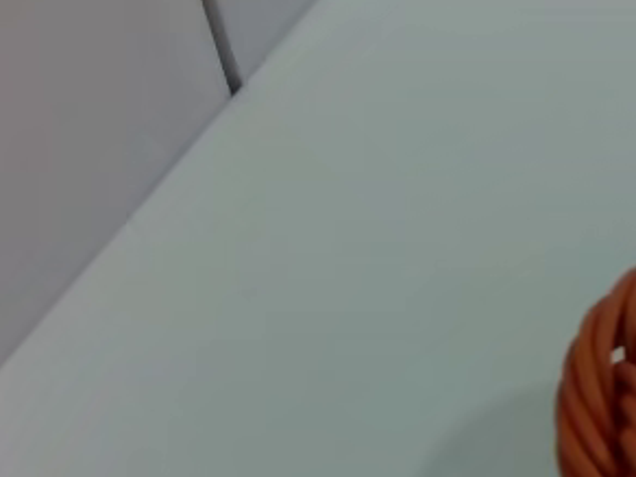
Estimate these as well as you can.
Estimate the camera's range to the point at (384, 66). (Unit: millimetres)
The camera is 445 mm from the point at (384, 66).
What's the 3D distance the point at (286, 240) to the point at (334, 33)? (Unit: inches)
Close to 3.4 in.
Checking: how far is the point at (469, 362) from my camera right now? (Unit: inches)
14.5 in from the camera.
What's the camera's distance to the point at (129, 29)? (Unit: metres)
The point at (129, 29) sits about 0.383 m away.
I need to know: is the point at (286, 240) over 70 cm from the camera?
no
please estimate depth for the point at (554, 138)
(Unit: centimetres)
Somewhere near 41.7 cm.
